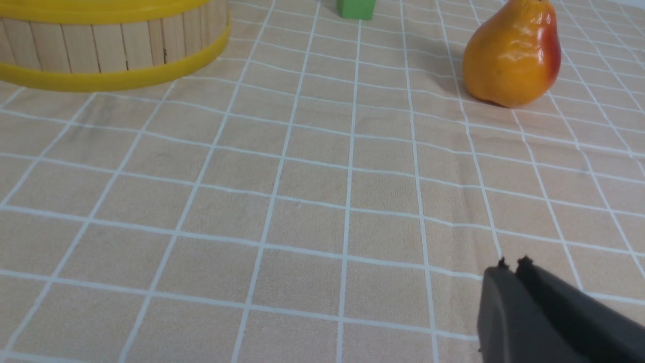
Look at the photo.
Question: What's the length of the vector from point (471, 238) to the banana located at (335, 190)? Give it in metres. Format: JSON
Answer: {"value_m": null}

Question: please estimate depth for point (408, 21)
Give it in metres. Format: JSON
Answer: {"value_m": 0.527}

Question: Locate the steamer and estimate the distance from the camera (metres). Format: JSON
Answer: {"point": [116, 46], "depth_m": 0.332}

